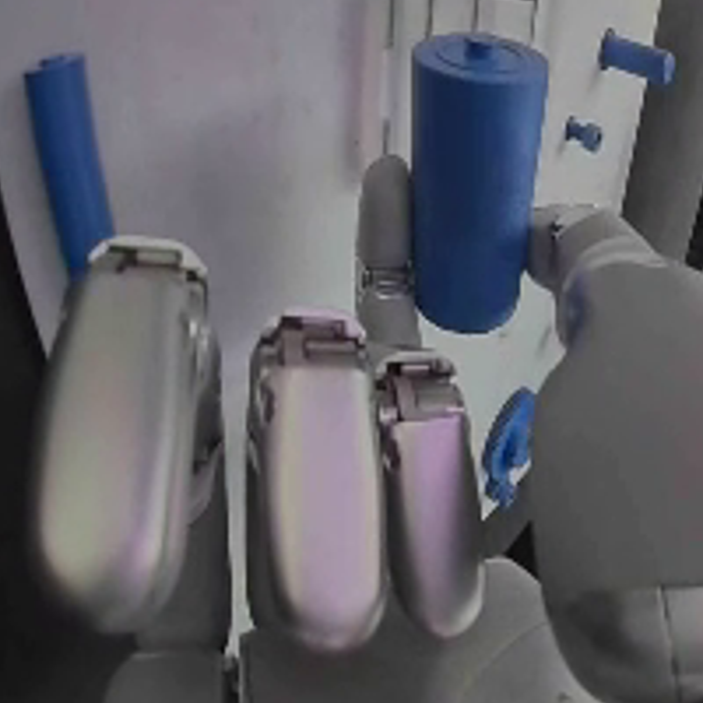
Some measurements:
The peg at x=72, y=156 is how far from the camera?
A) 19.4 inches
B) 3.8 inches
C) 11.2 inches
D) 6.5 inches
B) 3.8 inches

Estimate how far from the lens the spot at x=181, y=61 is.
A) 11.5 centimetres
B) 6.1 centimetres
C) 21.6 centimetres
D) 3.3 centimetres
A) 11.5 centimetres

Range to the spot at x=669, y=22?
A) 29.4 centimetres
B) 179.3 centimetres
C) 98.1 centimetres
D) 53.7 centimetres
A) 29.4 centimetres

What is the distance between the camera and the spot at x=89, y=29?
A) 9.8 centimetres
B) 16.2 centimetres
A) 9.8 centimetres

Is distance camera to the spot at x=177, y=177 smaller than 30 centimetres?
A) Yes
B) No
A) Yes

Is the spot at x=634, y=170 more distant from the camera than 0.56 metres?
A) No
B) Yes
A) No

